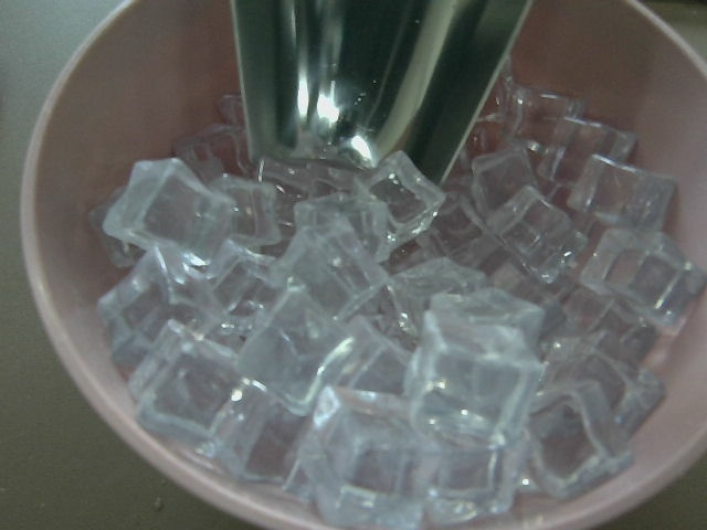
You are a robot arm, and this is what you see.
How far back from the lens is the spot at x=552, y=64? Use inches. The distance between the lens and the spot at x=552, y=64 is 8.4 in.
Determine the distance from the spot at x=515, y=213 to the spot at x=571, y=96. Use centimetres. In the real scene, the spot at x=515, y=213 and the spot at x=571, y=96 are separated by 5.8 cm, point to point.
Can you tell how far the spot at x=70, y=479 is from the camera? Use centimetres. From the lens, the spot at x=70, y=479 is about 20.3 cm away.
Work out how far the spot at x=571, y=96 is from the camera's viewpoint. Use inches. The camera is separated from the spot at x=571, y=96 by 8.4 in.
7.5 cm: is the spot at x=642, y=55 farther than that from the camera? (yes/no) Yes.
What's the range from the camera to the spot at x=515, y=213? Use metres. Seen from the camera, the spot at x=515, y=213 lies at a depth of 0.202 m.
